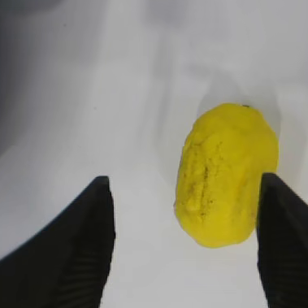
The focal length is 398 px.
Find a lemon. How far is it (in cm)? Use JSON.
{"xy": [225, 174], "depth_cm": 17.0}
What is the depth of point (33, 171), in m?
0.247
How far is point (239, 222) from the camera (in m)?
0.172
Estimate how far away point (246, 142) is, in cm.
17.2
